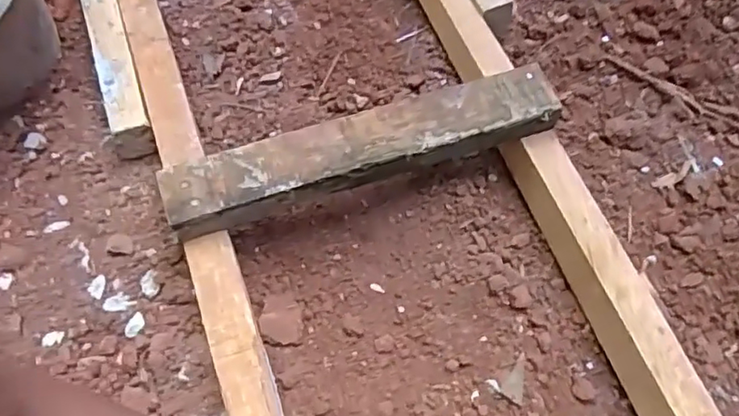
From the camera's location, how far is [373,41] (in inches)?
30.50

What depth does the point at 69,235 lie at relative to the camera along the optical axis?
2.181ft

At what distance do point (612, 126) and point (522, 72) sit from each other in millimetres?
176

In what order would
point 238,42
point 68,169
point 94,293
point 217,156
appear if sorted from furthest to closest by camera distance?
point 238,42 → point 68,169 → point 94,293 → point 217,156

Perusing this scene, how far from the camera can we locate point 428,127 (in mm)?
599

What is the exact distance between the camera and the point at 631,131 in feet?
2.421

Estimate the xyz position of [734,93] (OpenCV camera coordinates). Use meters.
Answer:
(0.447, -0.141, 0.760)

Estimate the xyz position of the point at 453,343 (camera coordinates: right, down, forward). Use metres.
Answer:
(0.081, 0.130, 0.595)

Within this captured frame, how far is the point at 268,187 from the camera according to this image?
56.1 centimetres

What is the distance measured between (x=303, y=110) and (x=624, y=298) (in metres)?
0.407

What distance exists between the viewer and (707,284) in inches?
25.31

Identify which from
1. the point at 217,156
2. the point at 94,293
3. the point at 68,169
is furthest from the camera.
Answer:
the point at 68,169

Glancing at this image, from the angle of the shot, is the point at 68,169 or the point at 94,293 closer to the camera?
the point at 94,293

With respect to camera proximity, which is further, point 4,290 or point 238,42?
point 238,42

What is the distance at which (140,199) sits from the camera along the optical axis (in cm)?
68.1

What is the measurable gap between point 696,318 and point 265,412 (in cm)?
43.6

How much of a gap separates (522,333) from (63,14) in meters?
0.684

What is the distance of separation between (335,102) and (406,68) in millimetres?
97

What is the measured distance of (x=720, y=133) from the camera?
0.731 meters

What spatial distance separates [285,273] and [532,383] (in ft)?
0.879

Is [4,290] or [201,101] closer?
[4,290]

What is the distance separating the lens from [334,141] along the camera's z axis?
0.591m

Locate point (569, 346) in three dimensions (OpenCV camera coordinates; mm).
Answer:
(192, 133, 598)
